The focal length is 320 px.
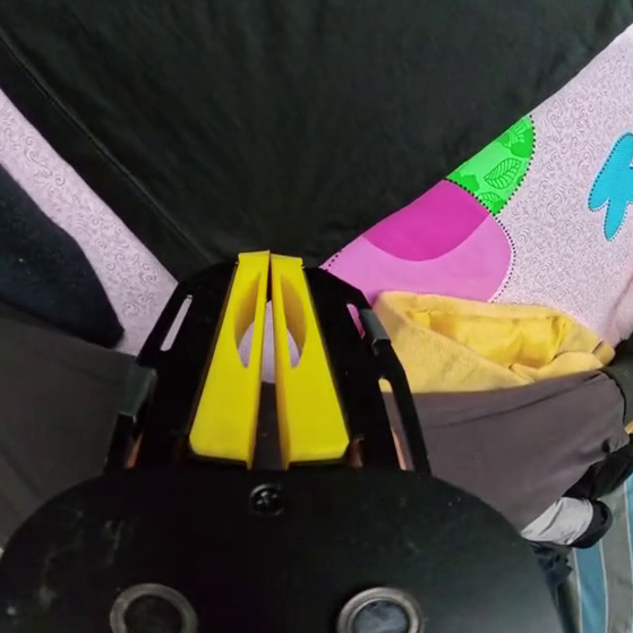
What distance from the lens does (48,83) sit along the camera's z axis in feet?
0.33

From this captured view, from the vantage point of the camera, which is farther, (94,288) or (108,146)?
(94,288)

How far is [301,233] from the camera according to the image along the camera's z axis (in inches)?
7.29

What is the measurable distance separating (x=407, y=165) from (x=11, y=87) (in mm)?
242

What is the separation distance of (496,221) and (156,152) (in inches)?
8.47

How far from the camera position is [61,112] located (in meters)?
0.11

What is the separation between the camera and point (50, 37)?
3.24 inches

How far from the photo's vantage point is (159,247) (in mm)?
181

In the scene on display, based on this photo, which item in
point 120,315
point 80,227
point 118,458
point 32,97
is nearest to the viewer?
point 118,458

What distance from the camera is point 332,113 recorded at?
0.14m

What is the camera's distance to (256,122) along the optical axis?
13.7cm

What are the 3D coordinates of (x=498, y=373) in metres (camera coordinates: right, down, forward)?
(0.126, 0.043, 0.206)

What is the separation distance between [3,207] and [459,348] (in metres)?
0.31

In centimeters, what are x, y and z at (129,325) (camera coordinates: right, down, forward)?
(-14.5, 1.2, 22.3)

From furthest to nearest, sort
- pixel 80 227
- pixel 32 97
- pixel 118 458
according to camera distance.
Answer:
pixel 80 227 → pixel 32 97 → pixel 118 458

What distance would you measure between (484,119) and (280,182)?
0.401ft

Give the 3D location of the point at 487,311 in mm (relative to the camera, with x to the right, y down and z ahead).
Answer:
(130, 1, 228)

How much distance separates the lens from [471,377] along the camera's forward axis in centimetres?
19.8

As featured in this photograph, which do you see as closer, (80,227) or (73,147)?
(73,147)

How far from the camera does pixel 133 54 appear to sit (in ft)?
0.34

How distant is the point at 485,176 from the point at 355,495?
0.619 feet

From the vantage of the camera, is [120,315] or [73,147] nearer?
[73,147]

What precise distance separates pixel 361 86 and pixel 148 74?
0.11m
